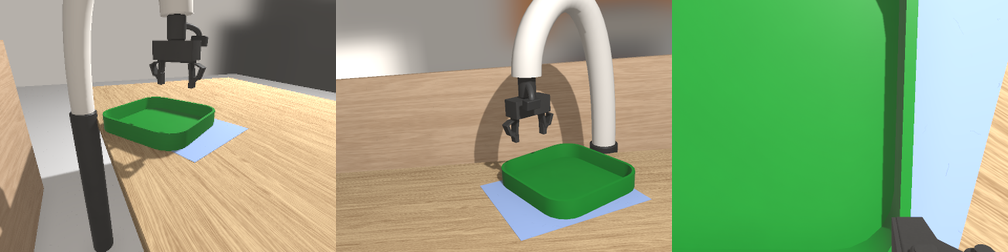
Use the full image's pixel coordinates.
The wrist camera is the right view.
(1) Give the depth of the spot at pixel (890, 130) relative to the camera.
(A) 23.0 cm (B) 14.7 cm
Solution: A
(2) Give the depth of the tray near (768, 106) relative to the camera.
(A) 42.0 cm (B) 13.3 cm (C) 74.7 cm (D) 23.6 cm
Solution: D
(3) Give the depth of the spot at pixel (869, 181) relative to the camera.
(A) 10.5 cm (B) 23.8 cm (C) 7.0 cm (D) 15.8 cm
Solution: B
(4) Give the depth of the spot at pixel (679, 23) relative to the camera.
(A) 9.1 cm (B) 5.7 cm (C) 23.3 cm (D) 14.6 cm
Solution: C
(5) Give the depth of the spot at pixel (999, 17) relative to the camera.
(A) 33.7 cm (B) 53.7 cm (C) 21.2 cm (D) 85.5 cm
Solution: C
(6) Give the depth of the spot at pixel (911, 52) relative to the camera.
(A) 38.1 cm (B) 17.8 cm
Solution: B
